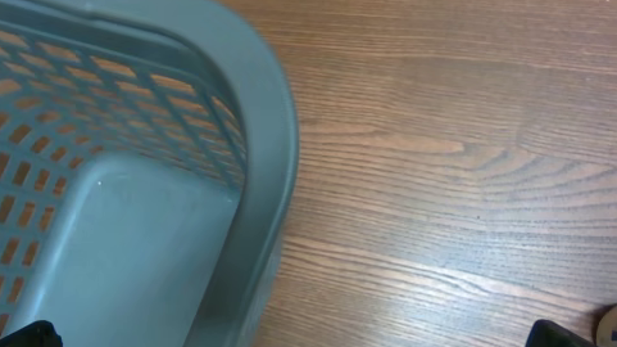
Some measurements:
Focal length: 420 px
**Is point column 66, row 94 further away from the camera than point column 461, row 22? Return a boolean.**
False

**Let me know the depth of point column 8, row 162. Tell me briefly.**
Looks like 339 mm.

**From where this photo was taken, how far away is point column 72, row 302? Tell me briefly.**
About 407 mm.

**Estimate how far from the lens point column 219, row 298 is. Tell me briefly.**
About 131 mm.

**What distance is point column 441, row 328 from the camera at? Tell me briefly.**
I'd say 379 mm.

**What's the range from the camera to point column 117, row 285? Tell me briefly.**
Its depth is about 407 mm.

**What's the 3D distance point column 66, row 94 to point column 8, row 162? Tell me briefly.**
105 mm

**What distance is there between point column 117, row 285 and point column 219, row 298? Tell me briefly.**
Estimated: 330 mm.

